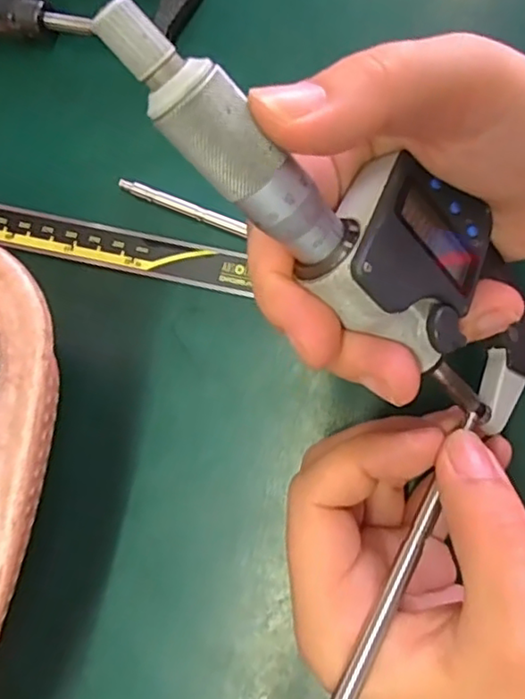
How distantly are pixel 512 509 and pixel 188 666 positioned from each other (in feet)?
0.469

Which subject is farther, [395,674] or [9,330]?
[9,330]

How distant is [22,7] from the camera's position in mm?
257

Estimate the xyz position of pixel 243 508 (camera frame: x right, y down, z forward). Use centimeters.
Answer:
(-0.5, 5.7, 24.5)

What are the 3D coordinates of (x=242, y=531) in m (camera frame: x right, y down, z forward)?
(-0.005, 0.065, 0.244)

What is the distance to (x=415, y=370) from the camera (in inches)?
6.11

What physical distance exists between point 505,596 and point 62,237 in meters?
0.203

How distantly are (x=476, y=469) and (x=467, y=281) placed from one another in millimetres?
50

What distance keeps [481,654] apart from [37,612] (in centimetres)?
16.2

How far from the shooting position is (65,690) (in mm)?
252

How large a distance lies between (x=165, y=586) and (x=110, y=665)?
3.3 cm

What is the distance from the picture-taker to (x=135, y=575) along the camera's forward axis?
0.820 ft

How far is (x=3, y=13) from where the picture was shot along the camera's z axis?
0.257 m

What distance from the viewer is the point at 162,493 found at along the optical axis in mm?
249

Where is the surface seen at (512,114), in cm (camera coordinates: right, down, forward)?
(5.9, -5.5, 13.3)

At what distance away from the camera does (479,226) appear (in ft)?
0.550

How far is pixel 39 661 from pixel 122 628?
0.097 ft

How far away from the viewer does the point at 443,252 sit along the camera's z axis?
0.164 metres

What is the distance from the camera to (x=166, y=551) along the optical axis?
0.248 metres
